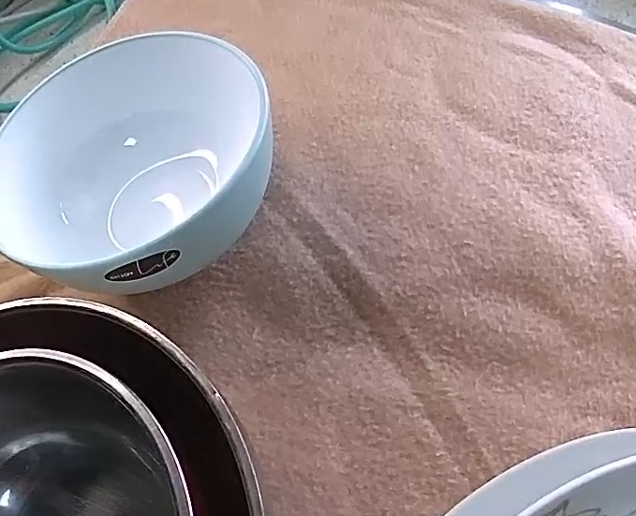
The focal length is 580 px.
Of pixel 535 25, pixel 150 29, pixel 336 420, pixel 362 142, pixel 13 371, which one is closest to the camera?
pixel 13 371

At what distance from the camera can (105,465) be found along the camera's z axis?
14.6 cm

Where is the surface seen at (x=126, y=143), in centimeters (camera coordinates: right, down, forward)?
(-7.3, -4.8, 22.1)

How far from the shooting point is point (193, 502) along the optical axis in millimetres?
116

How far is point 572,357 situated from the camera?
0.190 metres

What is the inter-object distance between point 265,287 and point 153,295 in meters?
0.046

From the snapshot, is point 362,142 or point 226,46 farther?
point 362,142

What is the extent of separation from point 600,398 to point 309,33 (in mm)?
219

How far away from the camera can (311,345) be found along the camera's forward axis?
20.4 cm

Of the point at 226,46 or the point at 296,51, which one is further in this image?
the point at 296,51

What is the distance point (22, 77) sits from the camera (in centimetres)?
38.5

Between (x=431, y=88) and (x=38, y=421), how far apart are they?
0.216 m

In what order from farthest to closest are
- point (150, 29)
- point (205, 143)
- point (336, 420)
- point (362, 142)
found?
point (150, 29) → point (362, 142) → point (205, 143) → point (336, 420)

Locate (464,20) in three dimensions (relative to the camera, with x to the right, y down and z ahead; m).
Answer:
(0.083, -0.131, 0.288)

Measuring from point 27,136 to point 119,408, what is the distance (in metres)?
0.135

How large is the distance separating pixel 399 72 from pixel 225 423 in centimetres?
20.4

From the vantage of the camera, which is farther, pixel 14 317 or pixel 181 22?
pixel 181 22

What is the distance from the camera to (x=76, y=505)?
0.477 ft

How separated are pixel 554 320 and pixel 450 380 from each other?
4.6 cm

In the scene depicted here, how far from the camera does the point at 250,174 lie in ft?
0.586

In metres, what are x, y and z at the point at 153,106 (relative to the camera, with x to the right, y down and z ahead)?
(-0.062, -0.064, 0.223)

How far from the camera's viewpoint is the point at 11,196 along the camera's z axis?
19.6cm

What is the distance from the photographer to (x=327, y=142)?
248 mm
